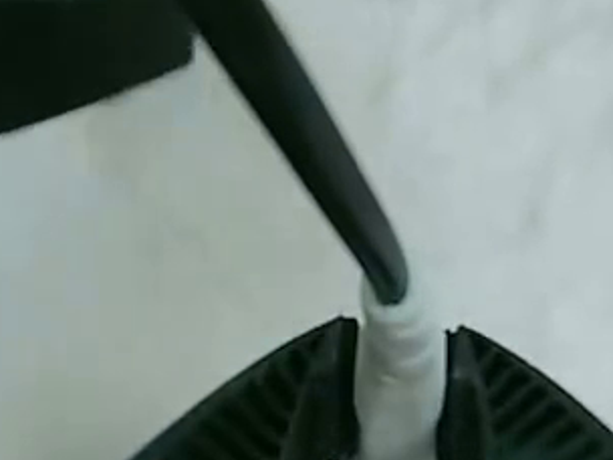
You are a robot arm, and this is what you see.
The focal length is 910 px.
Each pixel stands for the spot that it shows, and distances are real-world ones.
Input: Length of the straight line joining the spot at pixel (392, 170) and the spot at pixel (170, 343)? A rough figure will do.
Output: ~7 cm
Input: Depth estimate for the spot at pixel (3, 184), please. A rough figure will do.
Output: ~24 cm
Input: Is the spot at pixel (208, 7) nearer than 20 cm to the camera or not? Answer yes or no.
Output: yes
Input: What depth does the camera see the spot at pixel (438, 111) at? A rough figure will do.
Output: ~23 cm
Input: Find the distance between the spot at pixel (392, 170) and the camera. A rough figure will do.
Output: ~23 cm
Input: So how far is the spot at pixel (208, 7) from the spot at pixel (3, 184)? A rough figure will do.
Output: ~18 cm
Input: What depth does the camera see the spot at pixel (170, 343) at? A rough figure will do.
Output: ~23 cm
Input: Depth of the spot at pixel (67, 348) from the viewer? A rough figure will do.
Output: ~23 cm
